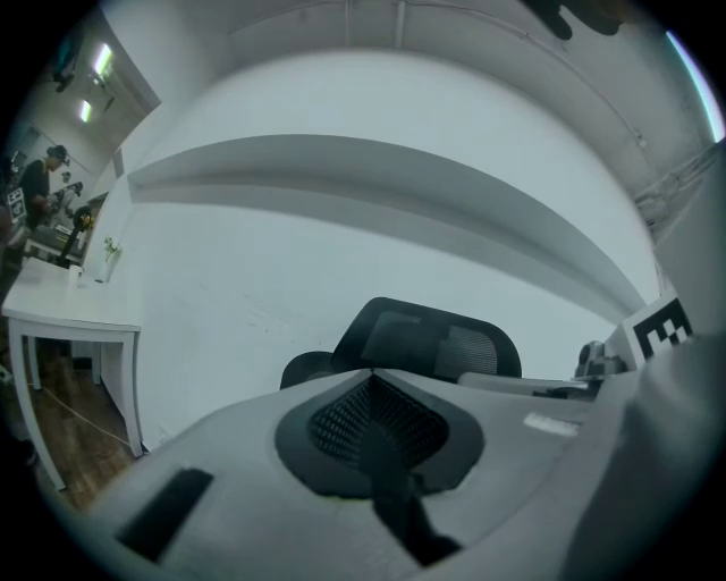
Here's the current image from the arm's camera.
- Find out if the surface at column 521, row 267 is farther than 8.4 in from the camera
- Yes.
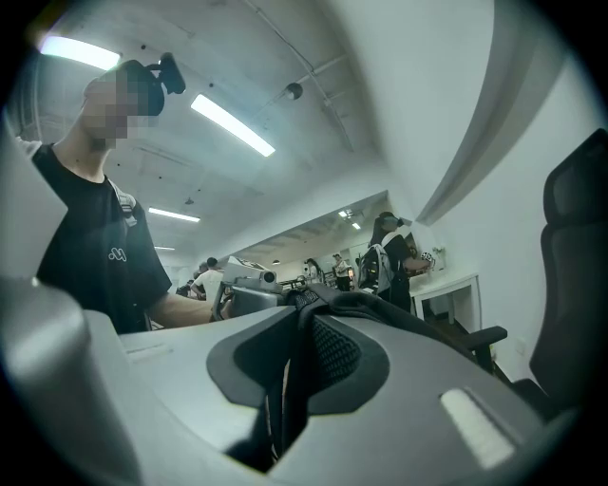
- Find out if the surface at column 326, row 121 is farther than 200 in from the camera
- No.
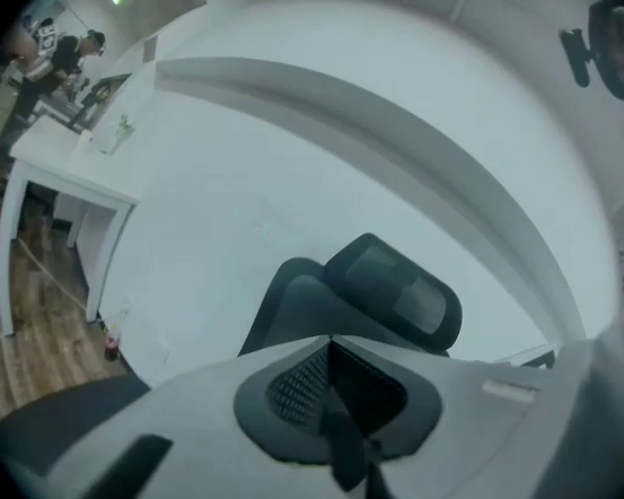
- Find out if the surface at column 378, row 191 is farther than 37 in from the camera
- No.
